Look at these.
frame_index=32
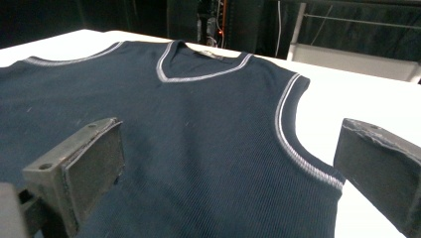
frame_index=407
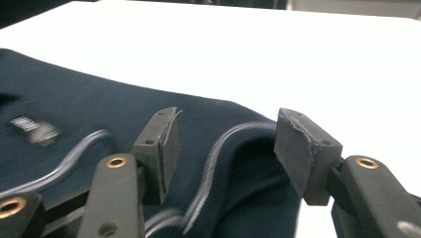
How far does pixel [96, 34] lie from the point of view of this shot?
15.5 inches
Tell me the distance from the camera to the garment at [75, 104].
9.3 inches
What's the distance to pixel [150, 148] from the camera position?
2.9 inches
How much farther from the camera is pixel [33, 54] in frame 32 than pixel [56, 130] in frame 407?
8.6 inches
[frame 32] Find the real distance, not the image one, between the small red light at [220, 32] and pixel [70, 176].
82.5 inches
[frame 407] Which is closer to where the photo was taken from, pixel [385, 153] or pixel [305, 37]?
pixel [385, 153]
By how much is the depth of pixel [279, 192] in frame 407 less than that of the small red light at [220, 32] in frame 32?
72.4 inches
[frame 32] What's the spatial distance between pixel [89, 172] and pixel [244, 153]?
5.9 inches
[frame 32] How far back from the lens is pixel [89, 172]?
2.7 inches
